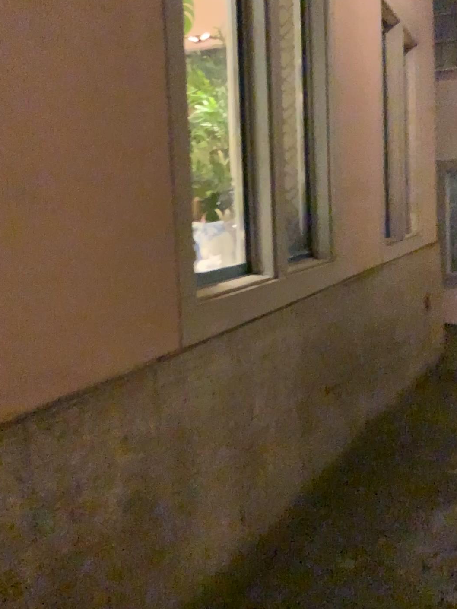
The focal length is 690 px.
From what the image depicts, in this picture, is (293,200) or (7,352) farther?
(293,200)

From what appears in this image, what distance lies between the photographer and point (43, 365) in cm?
176

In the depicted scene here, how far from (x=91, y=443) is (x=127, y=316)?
412mm

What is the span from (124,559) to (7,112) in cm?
131

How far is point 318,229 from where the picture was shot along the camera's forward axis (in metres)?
4.19

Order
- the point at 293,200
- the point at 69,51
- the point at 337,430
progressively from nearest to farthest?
the point at 69,51 → the point at 293,200 → the point at 337,430

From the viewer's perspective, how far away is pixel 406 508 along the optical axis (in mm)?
3680

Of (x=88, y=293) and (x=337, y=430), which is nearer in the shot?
(x=88, y=293)

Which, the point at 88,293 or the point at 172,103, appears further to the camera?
the point at 172,103

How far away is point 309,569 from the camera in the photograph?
2935mm

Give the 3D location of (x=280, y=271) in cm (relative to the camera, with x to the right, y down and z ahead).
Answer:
(26, -17, 351)

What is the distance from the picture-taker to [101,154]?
6.53 ft

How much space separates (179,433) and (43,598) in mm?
790

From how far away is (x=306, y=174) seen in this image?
4.09 meters

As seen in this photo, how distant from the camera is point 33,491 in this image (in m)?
1.70

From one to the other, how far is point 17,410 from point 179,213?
103 centimetres

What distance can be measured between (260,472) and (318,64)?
250cm

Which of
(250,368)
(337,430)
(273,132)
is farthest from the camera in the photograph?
(337,430)

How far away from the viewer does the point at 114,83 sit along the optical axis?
6.71 ft

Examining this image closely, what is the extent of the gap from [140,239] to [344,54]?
3041mm

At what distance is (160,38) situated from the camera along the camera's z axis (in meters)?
2.29

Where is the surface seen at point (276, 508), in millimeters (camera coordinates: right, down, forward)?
(224, 947, 3305)

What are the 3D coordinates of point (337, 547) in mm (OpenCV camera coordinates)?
(488, 1076, 3169)
